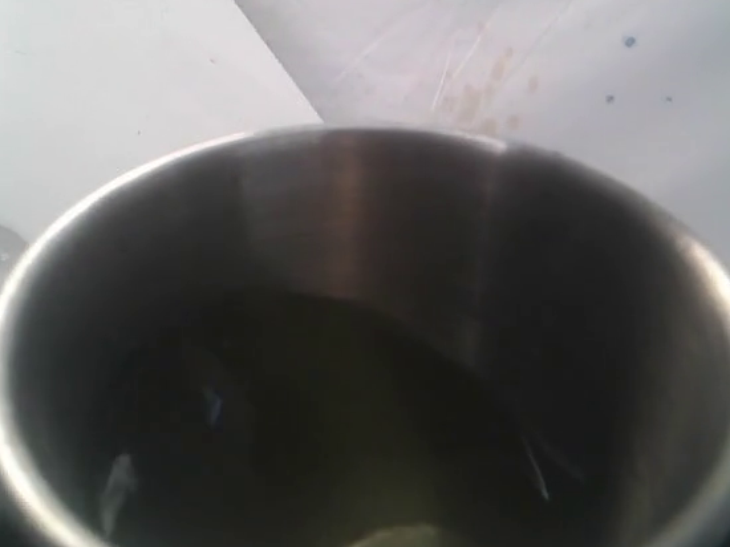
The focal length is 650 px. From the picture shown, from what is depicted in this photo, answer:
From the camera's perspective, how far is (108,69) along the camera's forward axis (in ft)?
1.98

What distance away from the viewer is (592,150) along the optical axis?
55.7 cm

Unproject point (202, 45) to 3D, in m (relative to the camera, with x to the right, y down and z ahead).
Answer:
(-0.187, -0.262, 0.738)

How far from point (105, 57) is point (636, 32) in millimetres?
474

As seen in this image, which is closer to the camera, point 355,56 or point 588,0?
point 588,0

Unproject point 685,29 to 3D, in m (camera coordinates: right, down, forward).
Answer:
(0.243, -0.185, 0.497)

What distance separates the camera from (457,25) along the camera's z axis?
0.63m

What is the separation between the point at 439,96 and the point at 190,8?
0.35 meters

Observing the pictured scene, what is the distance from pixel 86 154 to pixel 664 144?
451 mm

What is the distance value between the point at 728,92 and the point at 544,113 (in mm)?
145

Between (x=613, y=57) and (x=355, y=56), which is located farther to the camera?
(x=355, y=56)

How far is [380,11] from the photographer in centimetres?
69.1

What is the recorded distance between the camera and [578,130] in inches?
22.19

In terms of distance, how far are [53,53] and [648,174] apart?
20.47 inches

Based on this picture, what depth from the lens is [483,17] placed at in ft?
2.00

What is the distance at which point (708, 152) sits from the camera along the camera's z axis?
49.8cm

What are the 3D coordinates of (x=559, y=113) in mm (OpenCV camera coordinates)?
(170, -140, 573)

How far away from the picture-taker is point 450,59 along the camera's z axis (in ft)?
2.10

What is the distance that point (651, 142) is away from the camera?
52.5 cm

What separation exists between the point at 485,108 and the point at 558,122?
3.02 inches
